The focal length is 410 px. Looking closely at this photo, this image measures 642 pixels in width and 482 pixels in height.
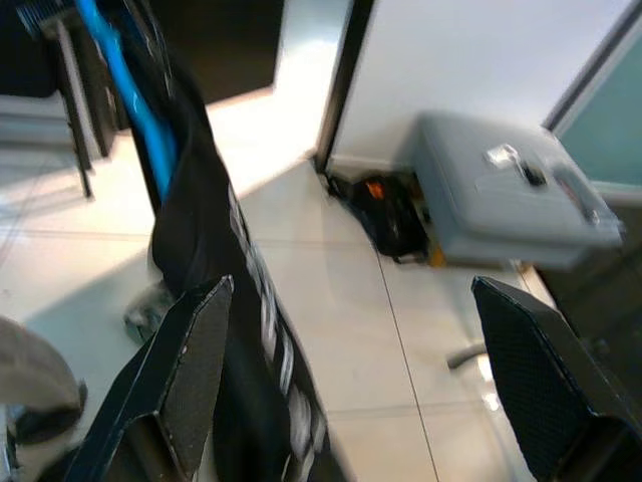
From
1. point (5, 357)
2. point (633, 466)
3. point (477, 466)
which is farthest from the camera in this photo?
point (477, 466)

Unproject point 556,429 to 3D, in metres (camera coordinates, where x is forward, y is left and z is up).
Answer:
(0.073, -0.043, -0.035)

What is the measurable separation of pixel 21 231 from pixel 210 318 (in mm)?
1322

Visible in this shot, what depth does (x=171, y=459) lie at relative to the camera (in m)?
0.072

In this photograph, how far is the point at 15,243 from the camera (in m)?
1.104

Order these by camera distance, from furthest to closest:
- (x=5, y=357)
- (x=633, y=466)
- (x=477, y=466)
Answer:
(x=477, y=466) → (x=5, y=357) → (x=633, y=466)

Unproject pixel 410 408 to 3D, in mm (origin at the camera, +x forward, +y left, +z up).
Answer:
(999, -226, -422)

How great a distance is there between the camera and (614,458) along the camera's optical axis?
0.066 metres

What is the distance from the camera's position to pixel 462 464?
36.88 inches

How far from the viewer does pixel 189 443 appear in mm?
76

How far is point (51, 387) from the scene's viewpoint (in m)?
0.560

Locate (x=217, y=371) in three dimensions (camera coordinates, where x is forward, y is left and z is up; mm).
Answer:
(96, 25, -32)

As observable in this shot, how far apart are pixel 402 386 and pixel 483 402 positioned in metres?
0.211

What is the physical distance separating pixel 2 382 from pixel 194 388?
0.542 meters

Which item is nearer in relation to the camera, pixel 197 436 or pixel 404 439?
pixel 197 436

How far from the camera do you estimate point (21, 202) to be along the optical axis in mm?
1190

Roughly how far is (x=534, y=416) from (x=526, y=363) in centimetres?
1.0

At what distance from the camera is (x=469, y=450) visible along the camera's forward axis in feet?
3.144

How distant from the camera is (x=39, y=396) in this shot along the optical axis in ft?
1.822

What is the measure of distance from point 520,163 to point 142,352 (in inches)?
52.04

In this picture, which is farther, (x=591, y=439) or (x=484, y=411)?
(x=484, y=411)

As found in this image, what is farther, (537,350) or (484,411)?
(484,411)

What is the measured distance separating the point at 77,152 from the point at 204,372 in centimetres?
128.0
